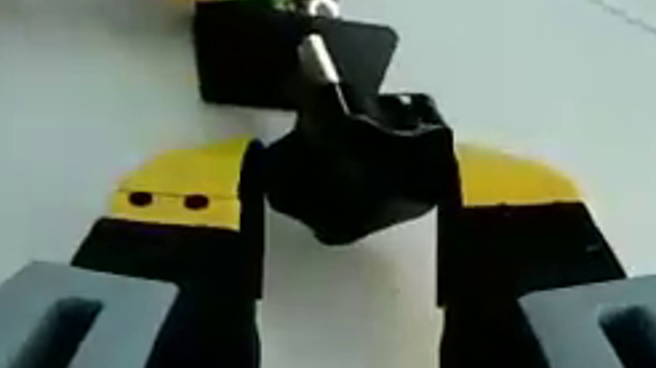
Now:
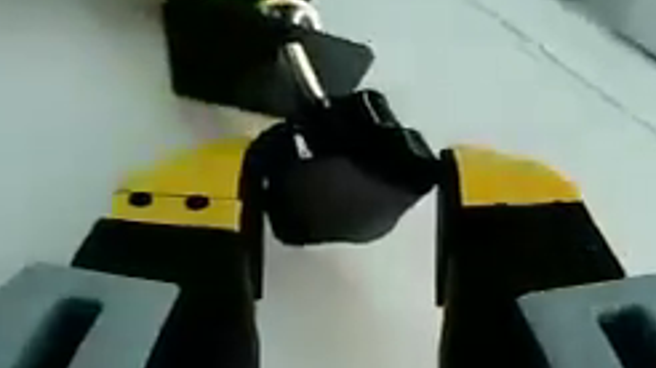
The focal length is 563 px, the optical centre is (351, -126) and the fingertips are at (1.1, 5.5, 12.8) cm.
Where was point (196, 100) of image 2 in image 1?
[223, 104]
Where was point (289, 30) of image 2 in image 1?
[308, 22]
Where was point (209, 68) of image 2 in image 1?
[245, 72]
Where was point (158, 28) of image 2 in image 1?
[188, 39]
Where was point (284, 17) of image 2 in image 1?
[300, 9]
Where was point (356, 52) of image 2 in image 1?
[377, 34]
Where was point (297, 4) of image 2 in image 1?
out of view
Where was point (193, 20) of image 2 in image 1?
[214, 23]
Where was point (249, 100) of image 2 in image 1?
[279, 95]
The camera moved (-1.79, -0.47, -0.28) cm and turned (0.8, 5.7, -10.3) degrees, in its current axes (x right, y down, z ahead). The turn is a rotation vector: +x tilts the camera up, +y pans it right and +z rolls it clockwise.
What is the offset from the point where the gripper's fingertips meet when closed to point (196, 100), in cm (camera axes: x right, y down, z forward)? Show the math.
Same point in image 1: (223, 104)
Lens distortion: significant, but it mostly cancels in the depth
Corrected for the turn = (223, 104) rotated by (-0.8, -5.7, 10.3) degrees = (120, 88)
Shift in x = 120 - 196 = -76 px
Pixels from centre = 120 - 351 = -231 px
Depth = (focal length · move right - pixels from centre · move ahead) / shift = (563 · (-1.79) - (-231) · (-0.28)) / (-76) = (-1007.77 - 64.68) / (-76) = -1072.45 / (-76) = 14.1 cm
Right of the camera ≈ -4.3 cm
Down from the camera ≈ 6.2 cm
From the fingertips = (right, down, depth) - fingertips = (-4.3, 6.2, 14.1) - (1.1, 5.5, 12.8) = (-5.4, 0.7, 1.3) cm
Is that point where the fingertips would close? no
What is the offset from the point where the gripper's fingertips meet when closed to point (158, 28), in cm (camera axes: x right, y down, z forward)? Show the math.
Same point in image 1: (188, 39)
Lens distortion: significant, but it mostly cancels in the depth
Corrected for the turn = (188, 39) rotated by (-0.8, -5.7, 10.3) degrees = (96, 16)
Shift in x = 96 - 158 = -62 px
Pixels from centre = 96 - 351 = -255 px
Depth = (focal length · move right - pixels from centre · move ahead) / shift = (563 · (-1.79) - (-255) · (-0.28)) / (-62) = (-1007.77 - 71.4) / (-62) = -1079.17 / (-62) = 17.4 cm
Right of the camera ≈ -6.4 cm
Down from the camera ≈ 5.1 cm
From the fingertips = (right, down, depth) - fingertips = (-6.4, 5.1, 17.4) - (1.1, 5.5, 12.8) = (-7.5, -0.4, 4.6) cm
Is that point where the fingertips would close? no
